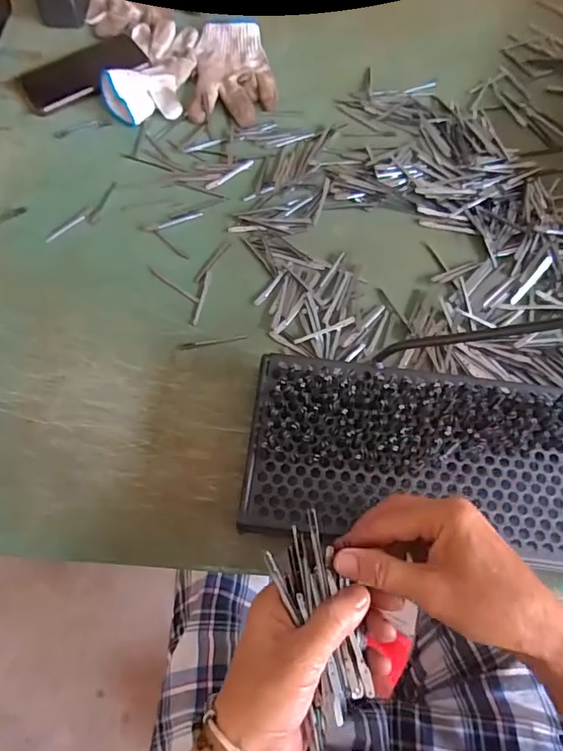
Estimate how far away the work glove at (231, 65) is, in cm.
64.8
